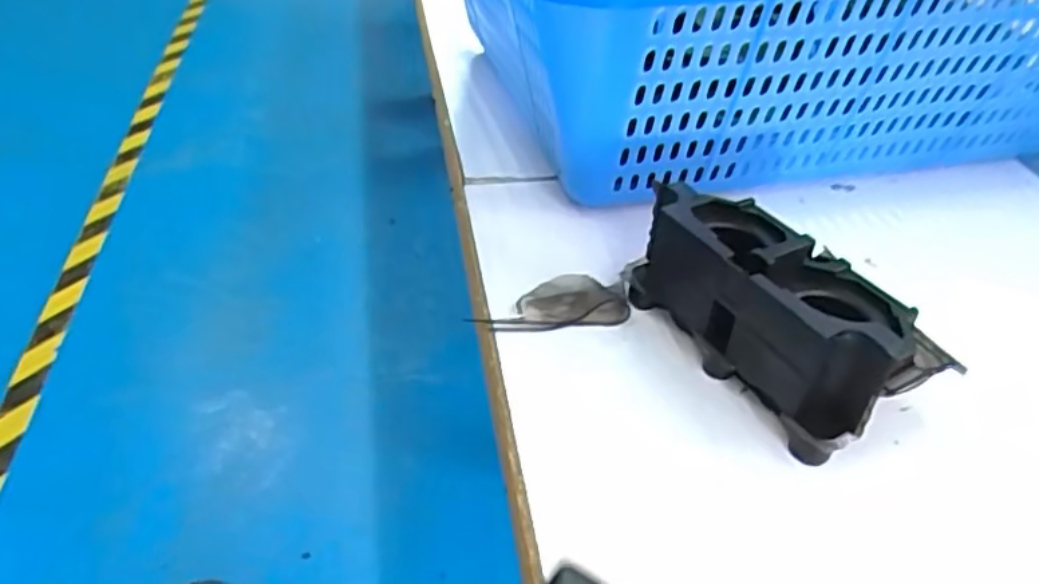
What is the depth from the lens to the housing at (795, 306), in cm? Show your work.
Opposite edges: (656, 182), (883, 396)
True size parallel to the image plane ≈ 11.1 cm
Size in the image = sqrt((883 - 656)^2 + (396 - 182)^2) = 312 px
Focal length ≈ 750 px
Distance from the camera = focal length * true size / size in the image = 750 * 11.1 / 312 = 26.7 cm
